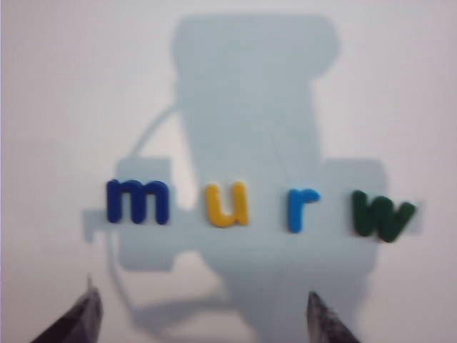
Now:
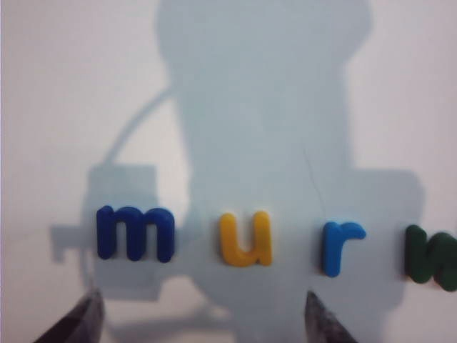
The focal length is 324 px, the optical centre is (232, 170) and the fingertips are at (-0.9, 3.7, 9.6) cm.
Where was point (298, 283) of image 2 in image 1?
[269, 239]
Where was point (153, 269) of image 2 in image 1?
[153, 231]
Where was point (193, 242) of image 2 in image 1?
[186, 209]
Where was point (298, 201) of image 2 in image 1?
[268, 173]
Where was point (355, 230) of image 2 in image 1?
[311, 194]
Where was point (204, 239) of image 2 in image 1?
[196, 207]
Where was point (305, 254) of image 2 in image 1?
[274, 216]
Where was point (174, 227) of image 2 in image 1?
[169, 196]
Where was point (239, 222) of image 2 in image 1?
[221, 191]
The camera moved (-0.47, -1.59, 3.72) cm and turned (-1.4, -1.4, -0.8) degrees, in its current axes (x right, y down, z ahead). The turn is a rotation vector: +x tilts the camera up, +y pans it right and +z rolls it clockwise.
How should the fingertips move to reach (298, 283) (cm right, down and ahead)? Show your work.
Same point in image 1: (269, 239)
Lens distortion: small
With the camera's turn undone = (269, 239) rotated by (1.4, 1.4, 0.8) degrees = (276, 232)
Parallax in y = 232 − 283 = -51 px
Pixels from centre = 232 − 170 = 62 px
Depth = (focal length × move down − pixels from centre × move ahead) ÷ parallax = (324 × (-1.59) − 62 × 3.72) ÷ (-51) = (-515.16 − 230.64) ÷ (-51) = -745.8 ÷ (-51) = 14.6 cm
Right of the camera = (x − centre x) × depth ÷ focal length = (298 − 232) × 14.6 ÷ 324 = 3.0 cm
Down from the camera = (y − centre y) × depth ÷ focal length = (283 − 170) × 14.6 ÷ 324 = 5.1 cm
Offset = (right, down, depth) − fingertips = (3.0, 5.1, 14.6) − (-0.9, 3.7, 9.6) = (3.9, 1.4, 5.0) cm
Between the fingers? no
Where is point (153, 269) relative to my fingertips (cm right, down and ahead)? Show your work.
Same point in image 1: (153, 231)
Lens distortion: small
With the camera's turn undone = (153, 231) rotated by (1.4, 1.4, 0.8) degrees = (161, 221)
Parallax in y = 221 − 269 = -48 px
Pixels from centre = 221 − 170 = 51 px
Depth = (focal length × move down − pixels from centre × move ahead) ÷ parallax = (324 × (-1.59) − 51 × 3.72) ÷ (-48) = (-515.16 − 189.72) ÷ (-48) = -704.88 ÷ (-48) = 14.7 cm
Right of the camera = (x − centre x) × depth ÷ focal length = (153 − 232) × 14.7 ÷ 324 = -3.6 cm
Down from the camera = (y − centre y) × depth ÷ focal length = (269 − 170) × 14.7 ÷ 324 = 4.5 cm
Offset = (right, down, depth) − fingertips = (-3.6, 4.5, 14.7) − (-0.9, 3.7, 9.6) = (-2.7, 0.8, 5.1) cm
Between the fingers? no
